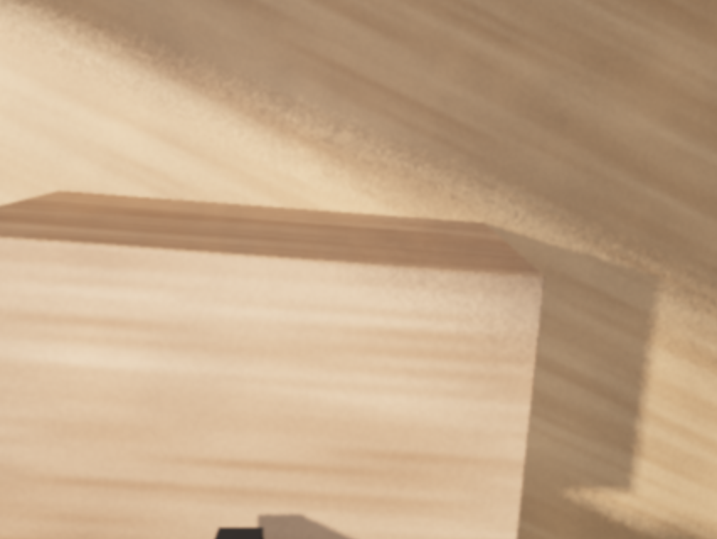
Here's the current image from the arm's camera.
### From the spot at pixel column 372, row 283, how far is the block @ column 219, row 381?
2.8 cm or so.

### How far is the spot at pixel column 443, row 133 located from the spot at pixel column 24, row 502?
I get 11.2 cm.

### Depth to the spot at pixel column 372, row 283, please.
That's 12.9 cm.

